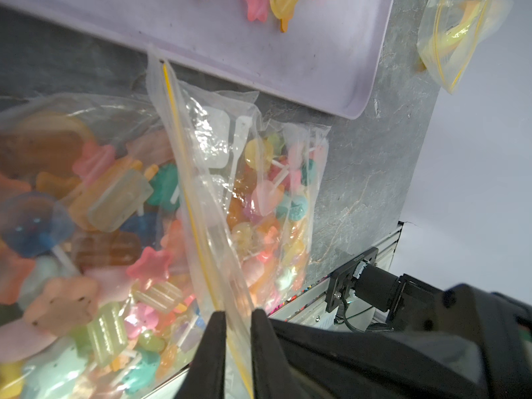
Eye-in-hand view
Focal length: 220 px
### Where does the lilac tray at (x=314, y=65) lie vertically with respect to the gripper's line of approach, according to the wrist camera? Use a full sentence.
To bring the jaws onto the lilac tray vertically in the wrist view, the gripper should travel 9.5 centimeters up.

### Operator question: how far should I jog the arm left/right and up/down to center on the ziploc bag at (x=458, y=22)? Use a full sentence.
In the wrist camera view, aligning the jaws with the ziploc bag at (x=458, y=22) takes a move of 28.9 centimeters right and 14.5 centimeters up.

### left or right of the gripper, the lilac tray? Use a full sentence.
In the photo, the lilac tray is found to the right of the gripper.

